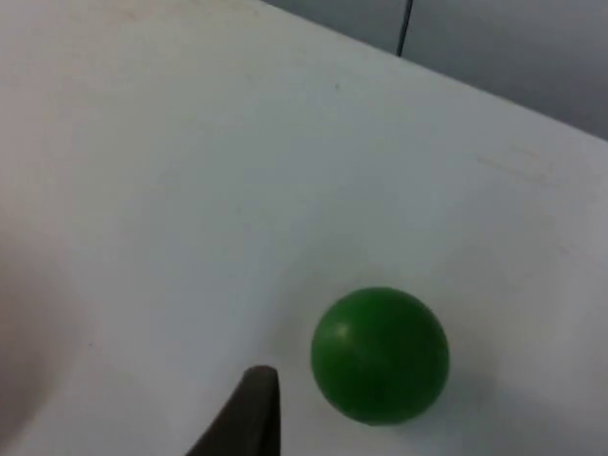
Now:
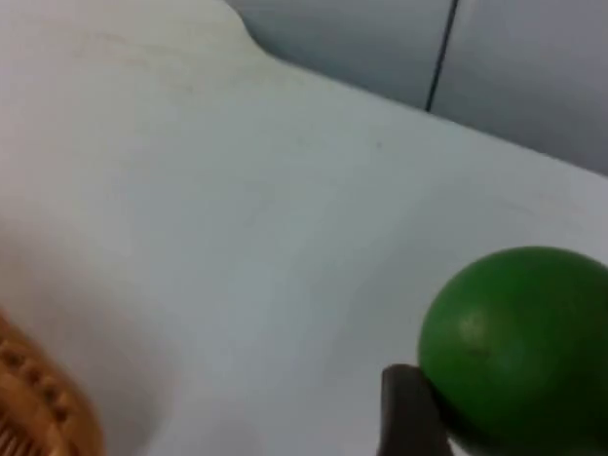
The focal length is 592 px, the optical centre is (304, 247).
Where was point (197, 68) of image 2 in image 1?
[128, 10]
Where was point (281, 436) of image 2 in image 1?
[185, 428]
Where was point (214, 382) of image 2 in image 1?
[111, 363]
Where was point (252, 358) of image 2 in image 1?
[160, 336]
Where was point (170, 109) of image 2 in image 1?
[92, 52]
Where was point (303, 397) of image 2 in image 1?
[216, 383]
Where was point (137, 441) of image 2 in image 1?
[11, 429]
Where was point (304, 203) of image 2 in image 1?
[237, 162]
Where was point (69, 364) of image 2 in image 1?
out of view
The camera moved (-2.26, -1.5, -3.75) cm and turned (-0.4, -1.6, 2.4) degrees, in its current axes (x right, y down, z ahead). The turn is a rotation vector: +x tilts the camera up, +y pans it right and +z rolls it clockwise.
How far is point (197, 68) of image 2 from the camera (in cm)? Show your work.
Same point in image 1: (128, 10)
Lens distortion: small
Without the rotation = (128, 10) rotated by (0.4, 1.6, -2.4) degrees = (136, 14)
Disparity in x = 136 - 197 = -61 px
Pixels from centre = 136 - 304 = -168 px
Depth = (focal length * move right - pixels from centre * move ahead) / disparity = (592 * (-2.26) - (-168) * (-3.75)) / (-61) = (-1337.92 - 630) / (-61) = -1967.92 / (-61) = 32.3 cm
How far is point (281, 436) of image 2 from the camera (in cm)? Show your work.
Same point in image 1: (185, 428)
Lens distortion: small
Without the rotation = (185, 428) rotated by (0.4, 1.6, -2.4) degrees = (210, 427)
Disparity in x = 210 - 281 = -71 px
Pixels from centre = 210 - 304 = -94 px
Depth = (focal length * move right - pixels from centre * move ahead) / disparity = (592 * (-2.26) - (-94) * (-3.75)) / (-71) = (-1337.92 - 352.5) / (-71) = -1690.42 / (-71) = 23.8 cm
